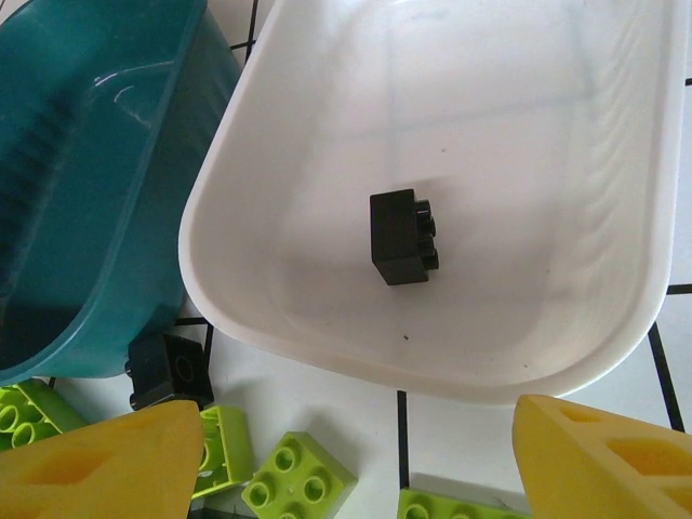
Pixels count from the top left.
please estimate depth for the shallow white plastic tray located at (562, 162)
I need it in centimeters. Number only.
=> 19.8
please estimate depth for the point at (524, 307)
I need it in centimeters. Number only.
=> 17.9
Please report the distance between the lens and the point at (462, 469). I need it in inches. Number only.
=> 6.5
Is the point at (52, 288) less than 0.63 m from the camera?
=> yes
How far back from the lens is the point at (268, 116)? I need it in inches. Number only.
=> 7.9
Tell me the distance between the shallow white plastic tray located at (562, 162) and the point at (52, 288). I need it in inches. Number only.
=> 11.7
